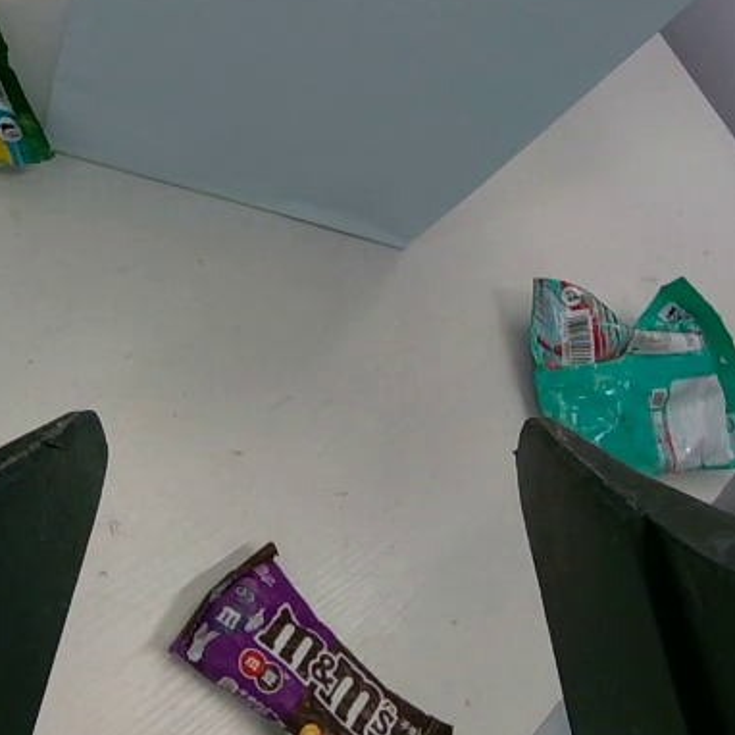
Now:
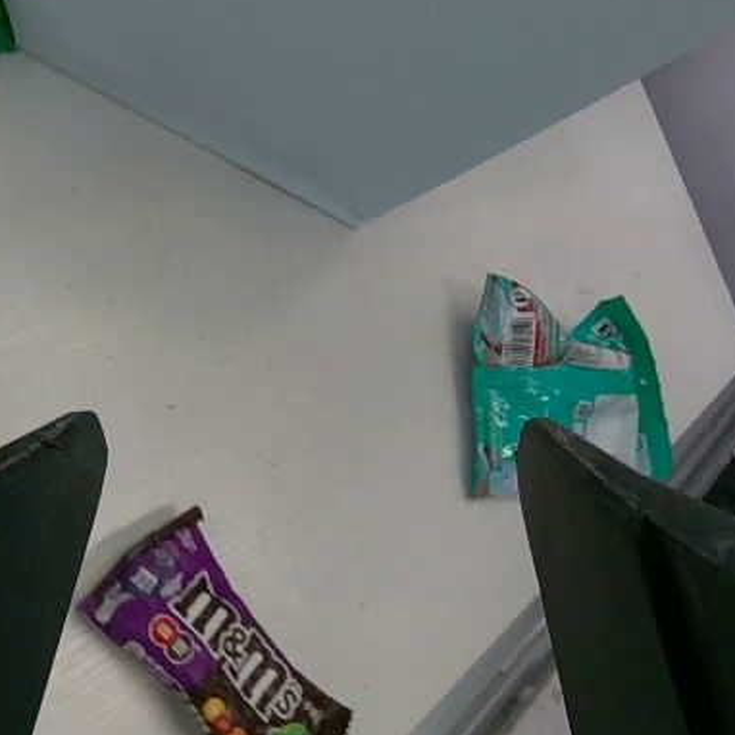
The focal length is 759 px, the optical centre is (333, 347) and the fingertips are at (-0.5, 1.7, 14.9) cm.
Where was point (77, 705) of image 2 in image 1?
out of view
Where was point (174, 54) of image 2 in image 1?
[189, 130]
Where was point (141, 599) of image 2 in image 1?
[227, 635]
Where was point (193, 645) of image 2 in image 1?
[282, 674]
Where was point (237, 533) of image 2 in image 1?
[316, 565]
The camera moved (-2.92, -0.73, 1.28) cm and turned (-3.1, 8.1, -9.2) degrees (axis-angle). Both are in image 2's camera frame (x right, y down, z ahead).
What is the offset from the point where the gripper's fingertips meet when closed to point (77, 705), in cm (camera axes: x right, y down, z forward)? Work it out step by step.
In image 1: out of view, so can't triangulate
Depth ≈ 28.5 cm
Right of the camera ≈ -9.7 cm
Down from the camera ≈ 13.6 cm
Offset = (right, down, depth) - fingertips = (-9.7, 13.6, 28.5) - (-0.5, 1.7, 14.9) = (-9.2, 11.9, 13.6) cm
Is that point where the fingertips would close? no
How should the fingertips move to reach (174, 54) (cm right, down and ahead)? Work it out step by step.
In image 1: (189, 130)
Lens distortion: small
Corrected for the turn = (189, 130) rotated by (3.1, -8.1, 9.2) degrees = (113, 46)
Shift in x = 113 - 174 = -61 px
Pixels from centre = 113 - 333 = -220 px
Depth = (focal length × move right - pixels from centre × move ahead) / shift = (759 × (-2.92) - (-220) × 1.28) / (-61) = (-2216.28 - (-281.6)) / (-61) = -1934.68 / (-61) = 31.7 cm
Right of the camera = (x - centre x) × depth / focal length = (174 - 333) × 31.7 / 759 = -6.6 cm
Down from the camera = (y - centre y) × depth / focal length = (54 - 347) × 31.7 / 759 = -12.2 cm
Offset = (right, down, depth) - fingertips = (-6.6, -12.2, 31.7) - (-0.5, 1.7, 14.9) = (-6.1, -13.9, 16.8) cm
Is that point where the fingertips would close? no
